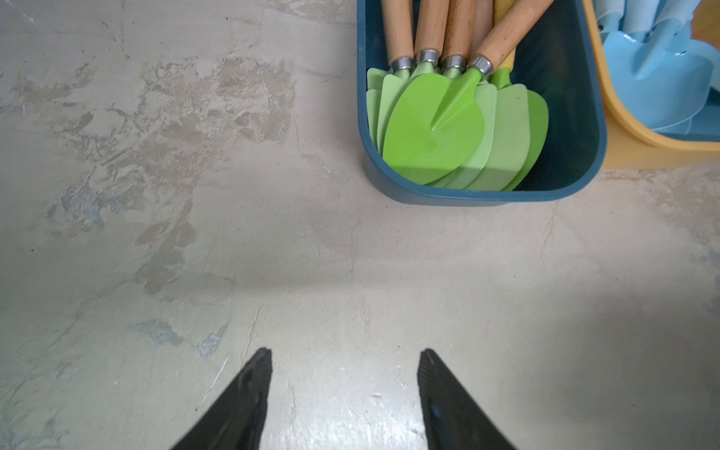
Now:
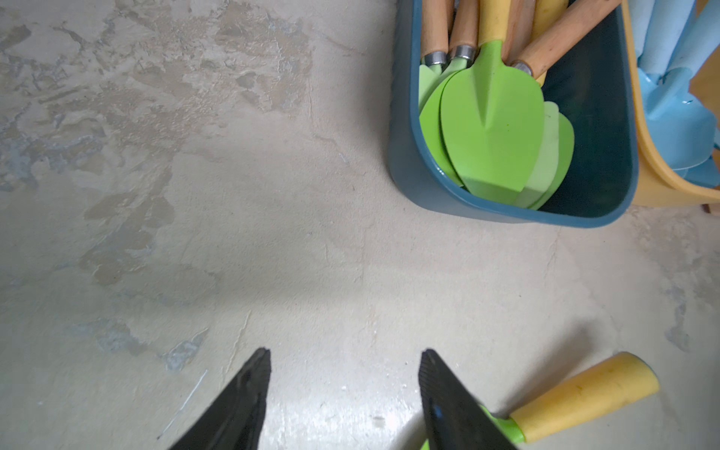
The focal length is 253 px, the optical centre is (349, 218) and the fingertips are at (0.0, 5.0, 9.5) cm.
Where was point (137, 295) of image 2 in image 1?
[174, 299]
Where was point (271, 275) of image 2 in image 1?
[273, 276]
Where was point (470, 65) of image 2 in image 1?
[433, 65]
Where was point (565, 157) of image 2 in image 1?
[539, 134]
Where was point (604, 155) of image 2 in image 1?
[576, 127]
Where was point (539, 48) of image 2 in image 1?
[494, 39]
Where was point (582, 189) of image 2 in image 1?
[561, 162]
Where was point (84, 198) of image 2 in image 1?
[134, 230]
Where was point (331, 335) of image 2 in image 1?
[328, 324]
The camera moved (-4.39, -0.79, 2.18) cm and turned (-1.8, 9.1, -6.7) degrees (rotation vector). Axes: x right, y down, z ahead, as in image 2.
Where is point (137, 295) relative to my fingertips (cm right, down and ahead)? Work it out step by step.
In image 1: (174, 299)
Lens distortion: small
Without the rotation = (174, 299) rotated by (1.8, -9.1, 6.7) degrees = (99, 275)
Disparity in x = 99 - 137 = -38 px
Pixels from centre = 99 - 349 = -250 px
Depth = (focal length * move right - pixels from centre * move ahead) / disparity = (253 * (-4.39) - (-250) * 2.18) / (-38) = (-1110.67 - (-545)) / (-38) = -565.67 / (-38) = 14.9 cm
Right of the camera: about -12.5 cm
Down from the camera: about 4.3 cm
Offset = (right, down, depth) - fingertips = (-12.5, 4.3, 14.9) - (0.0, 5.0, 9.5) = (-12.5, -0.7, 5.4) cm
Is that point where the fingertips would close? no
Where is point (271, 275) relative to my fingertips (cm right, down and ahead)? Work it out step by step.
In image 1: (273, 276)
Lens distortion: small
Without the rotation = (273, 276) rotated by (1.8, -9.1, 6.7) degrees = (221, 259)
Disparity in x = 221 - 271 = -50 px
Pixels from centre = 221 - 349 = -128 px
Depth = (focal length * move right - pixels from centre * move ahead) / disparity = (253 * (-4.39) - (-128) * 2.18) / (-50) = (-1110.67 - (-279.04)) / (-50) = -831.63 / (-50) = 16.6 cm
Right of the camera: about -5.1 cm
Down from the camera: about 3.5 cm
Offset = (right, down, depth) - fingertips = (-5.1, 3.5, 16.6) - (0.0, 5.0, 9.5) = (-5.1, -1.5, 7.1) cm
Is that point where the fingertips would close? no
